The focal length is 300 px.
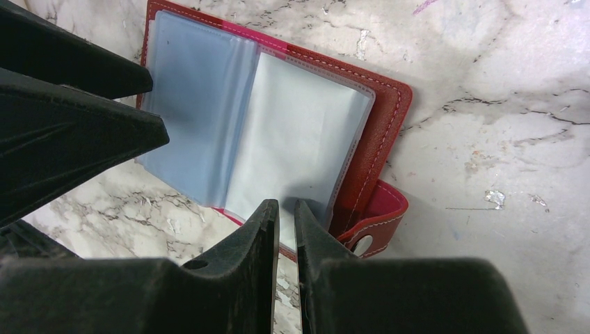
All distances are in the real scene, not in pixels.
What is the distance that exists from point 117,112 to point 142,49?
0.087 meters

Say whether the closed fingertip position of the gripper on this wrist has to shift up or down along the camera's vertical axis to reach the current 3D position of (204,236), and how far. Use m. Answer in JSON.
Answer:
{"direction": "down", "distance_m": 0.026}

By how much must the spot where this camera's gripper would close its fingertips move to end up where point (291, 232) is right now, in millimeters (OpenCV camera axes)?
(2, 14, 9)

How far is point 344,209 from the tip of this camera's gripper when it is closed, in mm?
29

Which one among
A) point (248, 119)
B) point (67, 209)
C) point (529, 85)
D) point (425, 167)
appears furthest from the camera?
point (67, 209)

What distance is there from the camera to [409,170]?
126mm

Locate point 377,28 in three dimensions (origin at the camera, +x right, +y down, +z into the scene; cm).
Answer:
(3.2, -5.6, 11.9)

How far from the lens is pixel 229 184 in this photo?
16.9 centimetres

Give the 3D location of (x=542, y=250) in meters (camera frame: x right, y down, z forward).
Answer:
(0.090, 0.030, 0.109)

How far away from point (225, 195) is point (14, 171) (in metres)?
0.090

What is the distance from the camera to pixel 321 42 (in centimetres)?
13.2

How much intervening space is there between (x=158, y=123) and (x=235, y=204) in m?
0.061

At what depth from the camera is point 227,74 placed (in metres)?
0.148

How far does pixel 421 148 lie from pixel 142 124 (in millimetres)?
118

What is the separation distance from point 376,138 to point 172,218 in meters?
0.157

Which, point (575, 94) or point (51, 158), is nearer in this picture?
point (575, 94)

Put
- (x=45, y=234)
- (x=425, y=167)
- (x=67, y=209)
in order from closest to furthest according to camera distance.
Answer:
(x=425, y=167) → (x=67, y=209) → (x=45, y=234)

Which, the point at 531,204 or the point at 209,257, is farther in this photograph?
the point at 531,204

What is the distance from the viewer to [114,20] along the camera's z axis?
0.195 meters

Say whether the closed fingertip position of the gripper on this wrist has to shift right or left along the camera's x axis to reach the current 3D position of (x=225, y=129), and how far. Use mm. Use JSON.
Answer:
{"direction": "left", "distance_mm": 32}

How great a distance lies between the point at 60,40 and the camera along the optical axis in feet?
0.471

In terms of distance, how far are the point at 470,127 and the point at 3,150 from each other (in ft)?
0.551

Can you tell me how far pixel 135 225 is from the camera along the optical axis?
9.41 inches

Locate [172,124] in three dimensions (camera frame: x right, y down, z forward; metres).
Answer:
(-0.073, -0.026, 0.175)

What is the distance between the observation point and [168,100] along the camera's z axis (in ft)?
0.566

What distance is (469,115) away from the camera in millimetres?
111

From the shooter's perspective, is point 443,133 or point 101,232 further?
point 101,232
